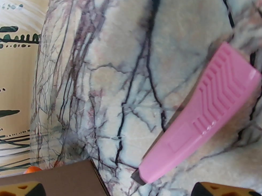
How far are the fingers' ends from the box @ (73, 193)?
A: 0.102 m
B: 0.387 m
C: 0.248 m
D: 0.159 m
D: 0.159 m
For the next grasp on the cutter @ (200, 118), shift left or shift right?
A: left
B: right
B: right
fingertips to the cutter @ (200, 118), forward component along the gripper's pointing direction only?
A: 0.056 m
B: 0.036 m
B: 0.036 m
